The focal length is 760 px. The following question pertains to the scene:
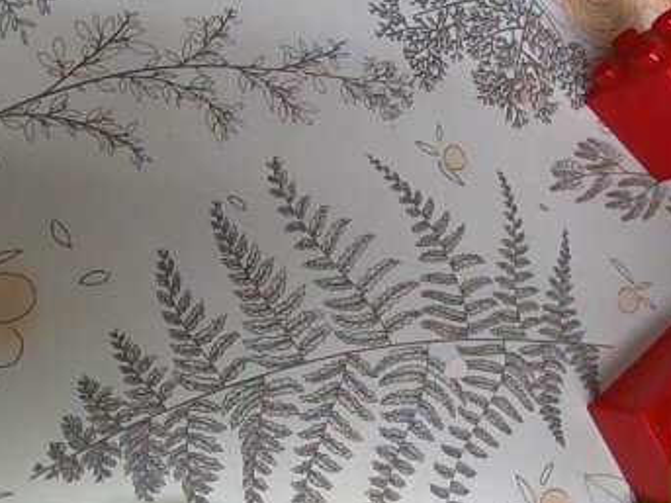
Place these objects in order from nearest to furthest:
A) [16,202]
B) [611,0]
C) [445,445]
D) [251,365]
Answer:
1. [16,202]
2. [251,365]
3. [445,445]
4. [611,0]

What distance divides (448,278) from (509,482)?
56mm

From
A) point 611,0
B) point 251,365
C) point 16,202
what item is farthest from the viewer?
point 611,0

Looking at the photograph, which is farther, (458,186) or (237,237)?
(458,186)

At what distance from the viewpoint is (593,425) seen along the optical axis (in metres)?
0.23

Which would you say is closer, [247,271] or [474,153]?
[247,271]

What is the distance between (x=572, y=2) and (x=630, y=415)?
130mm

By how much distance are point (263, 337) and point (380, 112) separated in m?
0.07

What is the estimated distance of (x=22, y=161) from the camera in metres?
0.16

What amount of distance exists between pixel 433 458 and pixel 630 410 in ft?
0.19

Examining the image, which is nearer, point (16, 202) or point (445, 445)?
point (16, 202)

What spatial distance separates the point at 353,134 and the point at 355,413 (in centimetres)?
7.2

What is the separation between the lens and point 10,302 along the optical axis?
160 millimetres

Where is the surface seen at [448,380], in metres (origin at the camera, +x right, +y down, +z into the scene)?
(0.030, 0.034, 0.210)

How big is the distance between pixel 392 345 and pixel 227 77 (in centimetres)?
8.1

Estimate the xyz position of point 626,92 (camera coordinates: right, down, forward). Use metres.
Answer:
(0.088, -0.048, 0.233)

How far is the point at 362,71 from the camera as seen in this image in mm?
208

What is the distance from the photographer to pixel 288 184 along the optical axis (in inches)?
7.64

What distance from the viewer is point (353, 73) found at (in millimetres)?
207

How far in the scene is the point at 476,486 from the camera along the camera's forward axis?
21.0 cm

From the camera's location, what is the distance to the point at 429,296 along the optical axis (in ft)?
0.69

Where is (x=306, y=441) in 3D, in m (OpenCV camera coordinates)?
(-0.007, 0.045, 0.189)

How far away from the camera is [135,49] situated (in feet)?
0.59
